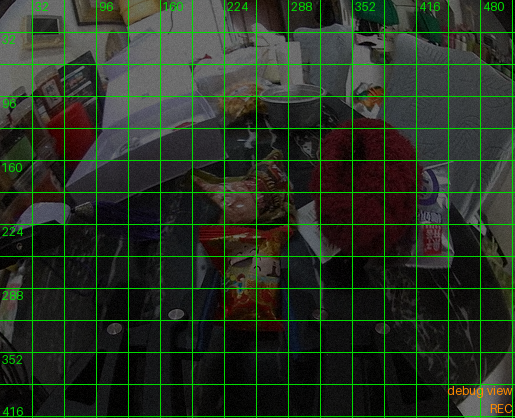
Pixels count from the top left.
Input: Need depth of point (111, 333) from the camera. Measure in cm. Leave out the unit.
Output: 5.6
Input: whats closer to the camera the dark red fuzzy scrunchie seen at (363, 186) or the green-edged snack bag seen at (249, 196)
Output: dark red fuzzy scrunchie
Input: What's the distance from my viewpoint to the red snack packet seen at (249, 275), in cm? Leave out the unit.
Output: 9.8
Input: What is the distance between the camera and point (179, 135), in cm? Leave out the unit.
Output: 21.9
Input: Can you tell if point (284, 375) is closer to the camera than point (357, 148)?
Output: Yes
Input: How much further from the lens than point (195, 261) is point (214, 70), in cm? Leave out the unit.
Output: 18.2
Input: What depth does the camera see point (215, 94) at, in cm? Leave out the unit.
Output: 36.6
